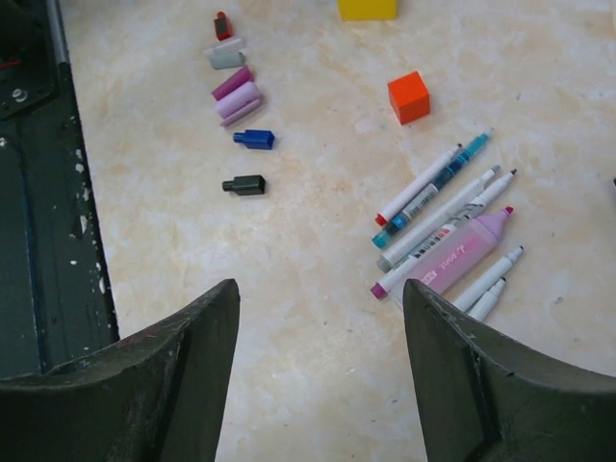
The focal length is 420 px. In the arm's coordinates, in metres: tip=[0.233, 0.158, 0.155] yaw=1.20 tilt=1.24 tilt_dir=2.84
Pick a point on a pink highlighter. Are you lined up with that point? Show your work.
Pink highlighter: pixel (455, 255)
Spot straight below the gripper: (367, 339)
Gap right in the image ≈ 0.062 m
Gap up in the image ≈ 0.051 m
Image right, in the arm's axes = (cos(yaw), sin(yaw)) = (cos(1.20), sin(1.20)) = (0.362, 0.932)
Image up, in the arm's axes = (-sin(yaw), cos(yaw)) = (-0.932, 0.362)
Move = gap right × image right + gap up × image up = 0.062 × (0.362, 0.932) + 0.051 × (-0.932, 0.362) = (-0.025, 0.076) m
New position = tip + move = (0.233, 0.158) + (-0.025, 0.076) = (0.208, 0.234) m
Distance to move = √((-0.025)² + 0.076²) = 0.080 m
Lined up (within 0.02 m)? 0.080 ≥ 0.02, so no
